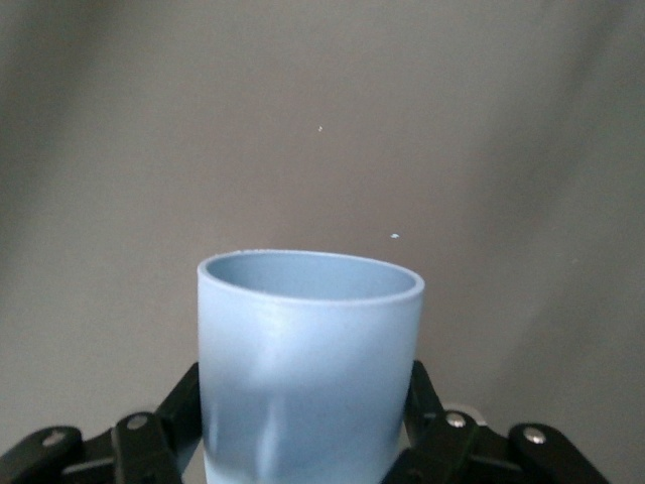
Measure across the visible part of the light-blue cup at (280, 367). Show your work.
True size ≈ 6.7 cm
Edges: (200, 367), (411, 367)
Size in pixels = 411 - 200 = 211 px
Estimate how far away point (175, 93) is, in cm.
48.4
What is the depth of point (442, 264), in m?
0.491
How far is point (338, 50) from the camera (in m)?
0.461
